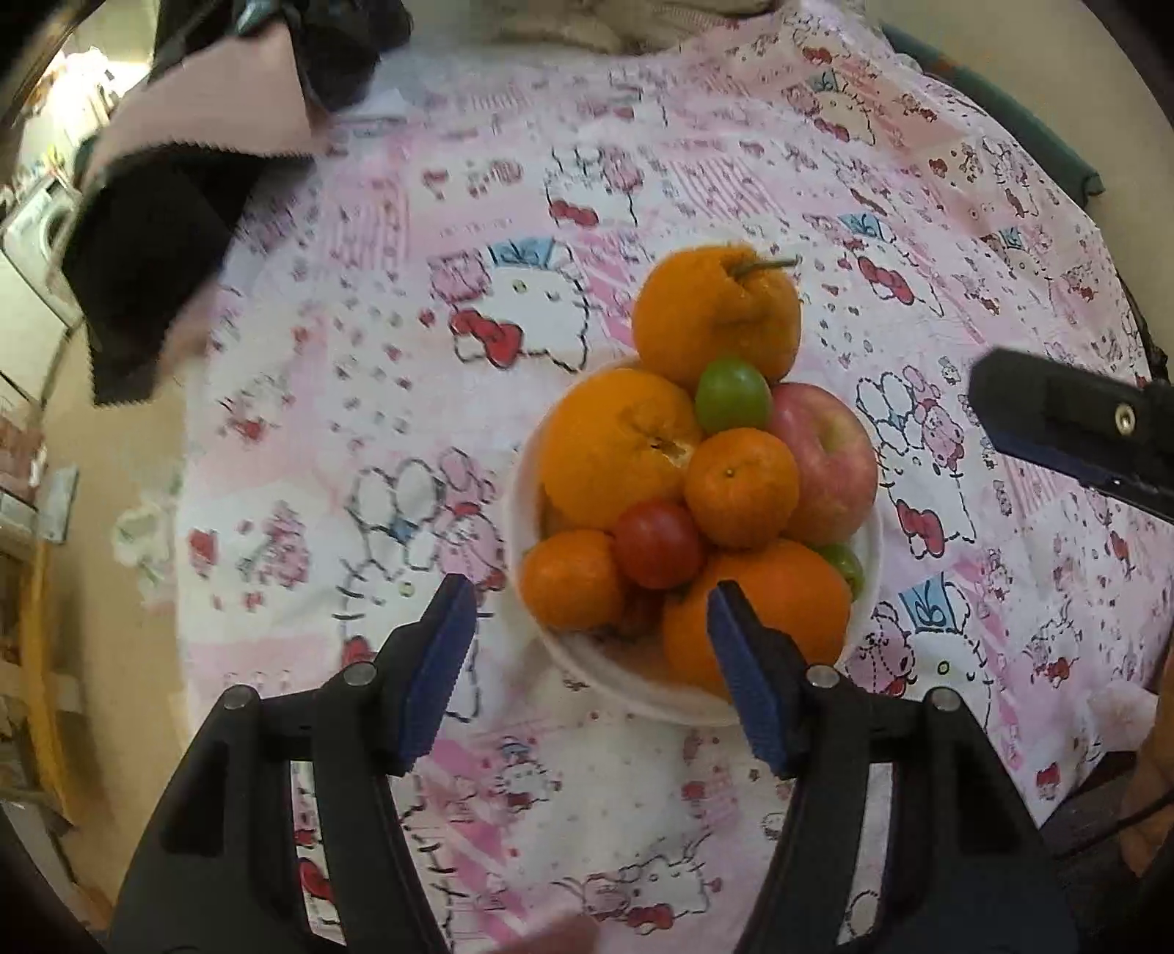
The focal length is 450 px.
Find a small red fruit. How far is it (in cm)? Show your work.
Location: (658, 543)
Opposite edges: (640, 505), (676, 587)
Size in the image = sqrt((676 - 640)^2 + (587 - 505)^2) = 90 px
Physical size: about 3.4 cm
Depth = focal length * physical size / size in the image = 450 * 3.4 / 90 = 17.0 cm
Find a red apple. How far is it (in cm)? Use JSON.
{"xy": [829, 461], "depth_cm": 17.7}
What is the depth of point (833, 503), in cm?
17.3
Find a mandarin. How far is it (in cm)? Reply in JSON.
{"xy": [742, 487], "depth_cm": 14.9}
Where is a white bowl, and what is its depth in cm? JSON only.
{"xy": [646, 696], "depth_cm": 17.5}
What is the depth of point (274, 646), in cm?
18.6
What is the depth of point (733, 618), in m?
0.099
